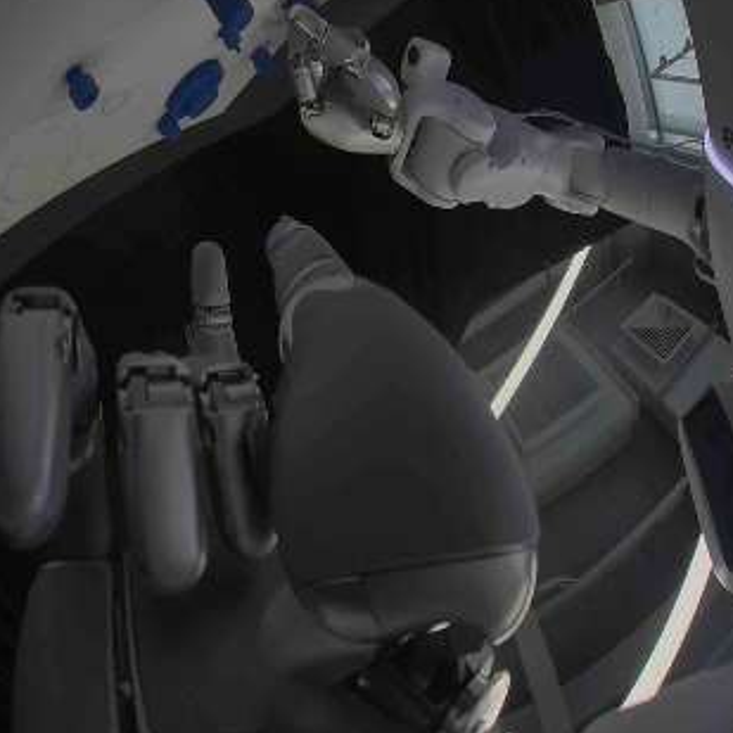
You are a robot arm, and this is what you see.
The camera is separated from the spot at 157,131 by 0.240 metres.
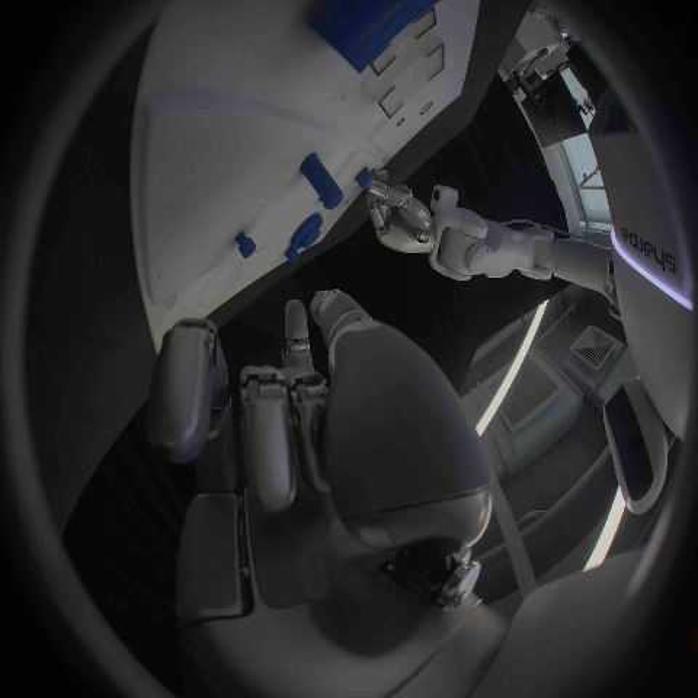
The camera is separated from the spot at 239,151 by 0.076 metres.
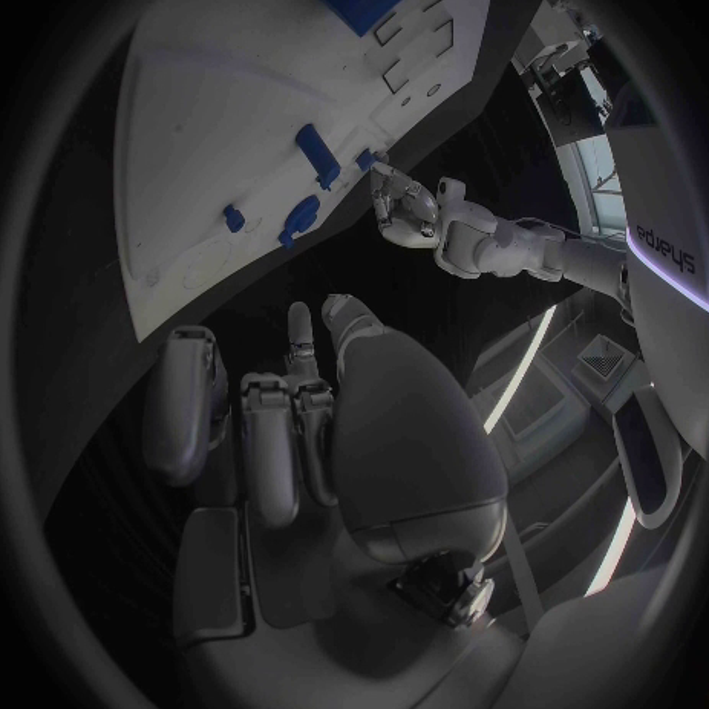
The camera is separated from the spot at 196,250 by 0.151 metres.
